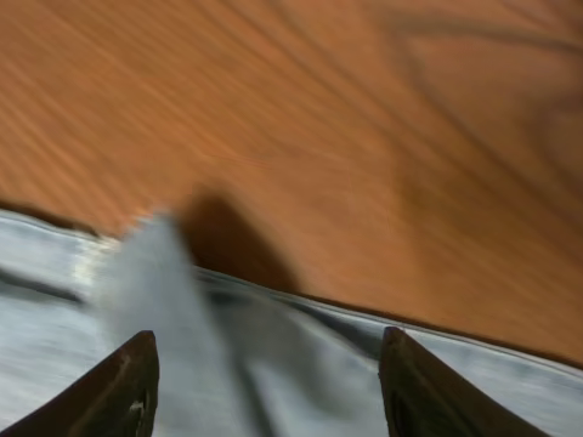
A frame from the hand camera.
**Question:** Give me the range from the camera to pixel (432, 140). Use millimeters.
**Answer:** 227 mm

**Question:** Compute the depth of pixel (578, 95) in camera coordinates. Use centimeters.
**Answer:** 21.9 cm

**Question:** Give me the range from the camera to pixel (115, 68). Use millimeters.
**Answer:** 257 mm

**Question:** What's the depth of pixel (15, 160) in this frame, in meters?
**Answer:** 0.262 m

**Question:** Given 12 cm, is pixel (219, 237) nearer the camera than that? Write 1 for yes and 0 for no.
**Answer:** 0

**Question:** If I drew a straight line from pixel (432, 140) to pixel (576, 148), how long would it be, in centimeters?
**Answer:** 7.2 cm

